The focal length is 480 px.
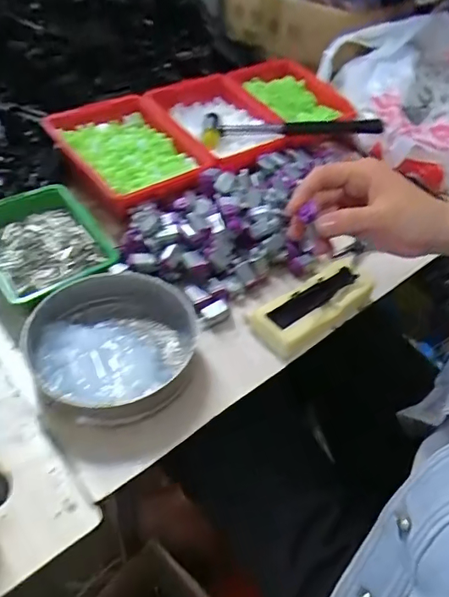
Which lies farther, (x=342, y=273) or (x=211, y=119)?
(x=211, y=119)

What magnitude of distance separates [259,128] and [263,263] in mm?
248

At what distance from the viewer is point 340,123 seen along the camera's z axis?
696mm

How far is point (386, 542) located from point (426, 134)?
504 mm

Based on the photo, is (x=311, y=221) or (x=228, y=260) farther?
(x=228, y=260)

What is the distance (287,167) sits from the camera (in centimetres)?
62.0

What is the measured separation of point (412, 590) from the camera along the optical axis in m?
0.32

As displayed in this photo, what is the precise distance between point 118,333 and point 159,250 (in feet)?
0.32

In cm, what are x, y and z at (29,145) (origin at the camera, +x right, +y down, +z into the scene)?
(-25.4, -20.0, 62.3)

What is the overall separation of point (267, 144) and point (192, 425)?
411mm

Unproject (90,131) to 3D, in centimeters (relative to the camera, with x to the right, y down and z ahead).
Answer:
(-16.7, -20.8, 59.8)

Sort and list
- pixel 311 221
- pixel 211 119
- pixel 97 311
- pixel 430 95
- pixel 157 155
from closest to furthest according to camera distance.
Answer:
pixel 311 221
pixel 97 311
pixel 157 155
pixel 211 119
pixel 430 95

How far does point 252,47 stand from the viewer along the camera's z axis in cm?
84.9

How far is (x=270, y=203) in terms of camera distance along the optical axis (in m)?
0.53

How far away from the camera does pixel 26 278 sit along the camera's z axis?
1.455 feet

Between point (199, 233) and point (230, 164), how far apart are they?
0.13 m

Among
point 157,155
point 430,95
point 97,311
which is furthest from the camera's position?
point 430,95

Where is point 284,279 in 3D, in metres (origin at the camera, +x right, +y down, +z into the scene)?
(0.065, -0.021, 0.519)

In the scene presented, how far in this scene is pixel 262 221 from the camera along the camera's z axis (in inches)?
20.40

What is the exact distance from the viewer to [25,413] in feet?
1.25

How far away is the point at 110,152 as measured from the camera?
572 mm

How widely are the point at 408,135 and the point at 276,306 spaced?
33.3cm
